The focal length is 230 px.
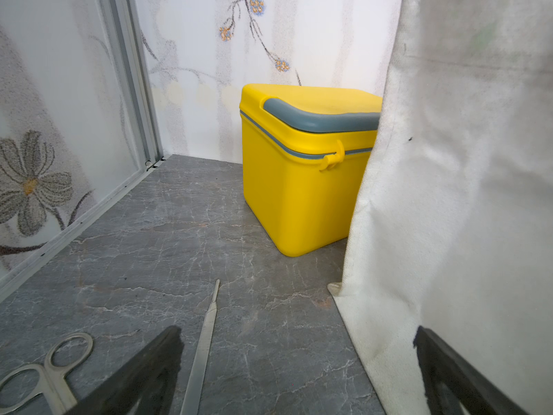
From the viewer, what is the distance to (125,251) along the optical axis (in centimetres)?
26.6

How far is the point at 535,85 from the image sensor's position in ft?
0.284

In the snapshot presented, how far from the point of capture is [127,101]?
0.405m

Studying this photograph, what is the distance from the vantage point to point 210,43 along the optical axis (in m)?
0.387

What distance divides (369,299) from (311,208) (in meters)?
0.092

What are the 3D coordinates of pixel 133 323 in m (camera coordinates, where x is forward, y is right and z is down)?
(0.204, -0.116, 0.089)

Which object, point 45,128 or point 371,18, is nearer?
point 45,128

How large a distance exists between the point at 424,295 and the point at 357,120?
0.467ft

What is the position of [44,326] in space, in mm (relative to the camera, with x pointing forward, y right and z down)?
(200, -178, 86)

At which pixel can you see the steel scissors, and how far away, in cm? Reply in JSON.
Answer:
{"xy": [43, 374], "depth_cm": 17.4}

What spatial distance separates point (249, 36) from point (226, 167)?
0.664 ft

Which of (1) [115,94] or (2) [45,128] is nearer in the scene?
(2) [45,128]

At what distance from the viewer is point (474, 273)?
0.120 m

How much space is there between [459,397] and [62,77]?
446 mm

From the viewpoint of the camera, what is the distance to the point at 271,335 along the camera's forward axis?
201mm

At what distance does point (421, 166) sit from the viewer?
5.52 inches

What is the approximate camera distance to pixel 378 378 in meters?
0.176

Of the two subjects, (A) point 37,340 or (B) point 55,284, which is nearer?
(A) point 37,340
